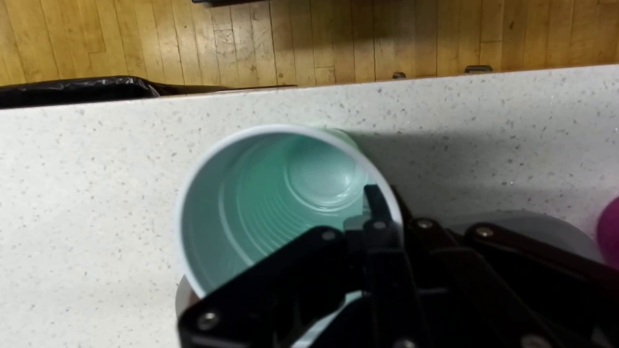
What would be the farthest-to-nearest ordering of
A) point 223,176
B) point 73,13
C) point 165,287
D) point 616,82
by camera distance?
point 73,13 > point 165,287 > point 616,82 > point 223,176

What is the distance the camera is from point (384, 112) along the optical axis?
0.24 m

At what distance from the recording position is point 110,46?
1139 mm

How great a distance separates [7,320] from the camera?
1.063ft

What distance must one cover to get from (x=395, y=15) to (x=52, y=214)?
997mm

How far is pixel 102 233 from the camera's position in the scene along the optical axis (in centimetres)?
29.0

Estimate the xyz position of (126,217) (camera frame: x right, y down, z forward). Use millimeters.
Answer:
(-141, 34, 284)

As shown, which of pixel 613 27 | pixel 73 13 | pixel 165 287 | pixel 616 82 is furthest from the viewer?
pixel 73 13

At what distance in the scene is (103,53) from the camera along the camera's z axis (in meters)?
1.15

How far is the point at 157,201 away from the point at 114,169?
39 millimetres

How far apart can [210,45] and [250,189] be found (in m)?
1.03

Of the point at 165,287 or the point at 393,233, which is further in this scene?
the point at 165,287

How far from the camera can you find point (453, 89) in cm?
23.4

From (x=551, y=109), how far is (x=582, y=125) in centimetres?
2.3

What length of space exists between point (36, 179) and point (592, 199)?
15.77 inches

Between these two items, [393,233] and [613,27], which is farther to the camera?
[613,27]

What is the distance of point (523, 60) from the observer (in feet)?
3.43

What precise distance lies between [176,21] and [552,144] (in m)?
1.11

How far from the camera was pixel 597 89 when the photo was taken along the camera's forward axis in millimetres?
225

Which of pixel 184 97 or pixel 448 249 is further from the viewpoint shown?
pixel 184 97

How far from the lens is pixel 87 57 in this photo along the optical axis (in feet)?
3.80

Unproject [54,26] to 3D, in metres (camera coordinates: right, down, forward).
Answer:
(-0.788, -0.456, 1.141)

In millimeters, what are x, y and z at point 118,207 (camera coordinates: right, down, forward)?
(-146, 26, 282)
